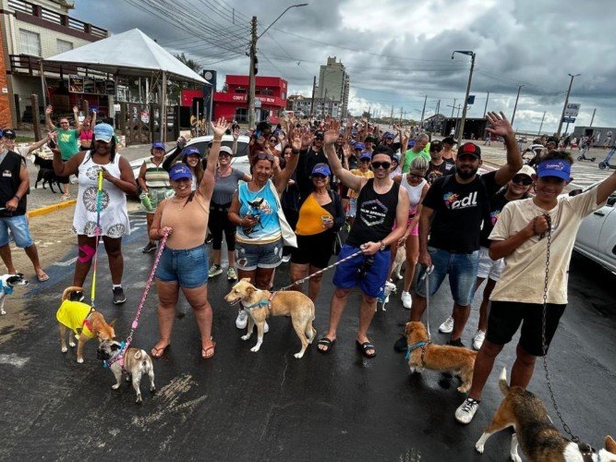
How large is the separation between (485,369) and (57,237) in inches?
279

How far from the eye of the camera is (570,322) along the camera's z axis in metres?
5.04

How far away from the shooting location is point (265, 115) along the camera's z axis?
53.3 m

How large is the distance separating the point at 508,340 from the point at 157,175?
5.12 metres

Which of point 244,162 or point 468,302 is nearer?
point 468,302

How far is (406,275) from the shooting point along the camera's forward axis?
5361 millimetres

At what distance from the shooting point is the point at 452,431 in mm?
2986

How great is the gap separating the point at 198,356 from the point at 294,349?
0.99m

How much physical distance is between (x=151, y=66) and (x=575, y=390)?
14269mm

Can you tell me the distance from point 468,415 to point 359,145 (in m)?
6.62

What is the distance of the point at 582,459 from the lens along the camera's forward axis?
2107 millimetres

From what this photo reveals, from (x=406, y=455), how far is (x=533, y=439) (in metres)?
0.84

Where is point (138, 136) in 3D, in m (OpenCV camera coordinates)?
(-9.05, -5.06, 19.55)

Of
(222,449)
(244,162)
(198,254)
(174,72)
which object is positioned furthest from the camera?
(174,72)

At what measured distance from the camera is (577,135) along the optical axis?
52.3 meters

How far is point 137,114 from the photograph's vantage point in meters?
19.3

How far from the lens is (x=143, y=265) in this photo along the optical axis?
5777 millimetres

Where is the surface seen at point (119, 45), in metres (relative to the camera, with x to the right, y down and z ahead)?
(-7.03, -6.90, 13.59)

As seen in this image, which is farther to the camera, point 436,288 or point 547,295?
point 436,288

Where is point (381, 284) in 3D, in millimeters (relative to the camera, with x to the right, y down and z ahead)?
(726, 524, 3714)

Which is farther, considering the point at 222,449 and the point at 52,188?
the point at 52,188

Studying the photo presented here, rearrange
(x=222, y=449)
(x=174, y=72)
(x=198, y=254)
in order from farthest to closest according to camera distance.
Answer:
(x=174, y=72), (x=198, y=254), (x=222, y=449)

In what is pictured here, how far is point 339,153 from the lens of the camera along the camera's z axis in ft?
34.2
